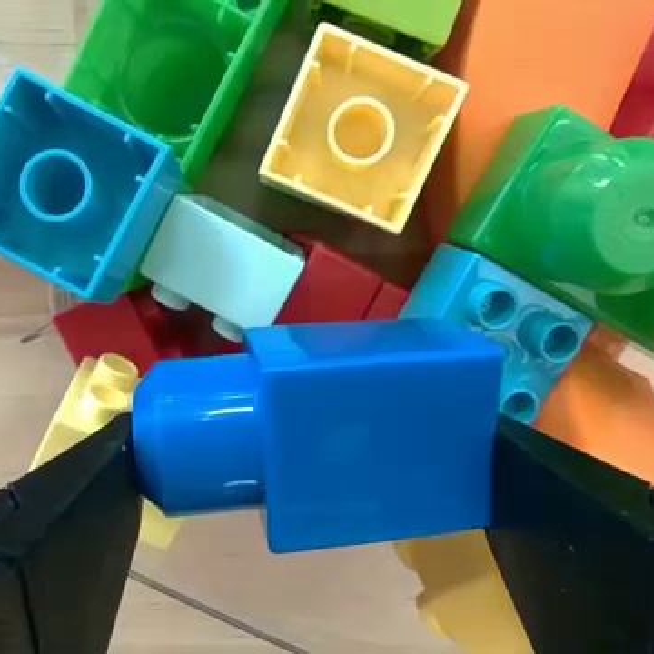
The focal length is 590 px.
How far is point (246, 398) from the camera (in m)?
0.092
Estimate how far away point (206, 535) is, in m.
0.194
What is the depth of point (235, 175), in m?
0.168
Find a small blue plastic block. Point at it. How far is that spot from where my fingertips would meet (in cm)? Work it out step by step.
Where the fingertips would meet: pixel (312, 435), depth ≈ 11.0 cm
Small blue plastic block: pixel (467, 293), depth ≈ 12.0 cm
Forward = object depth - fingertip depth = 12.0 - 11.0 = 1.0 cm
Right of the fingertips ≈ 3.3 cm
Down from the fingertips ≈ -2.7 cm
Total distance = √(forward² + right² + down²) = √(1.0² + 3.3² + (-2.7)²) = 4.4 cm
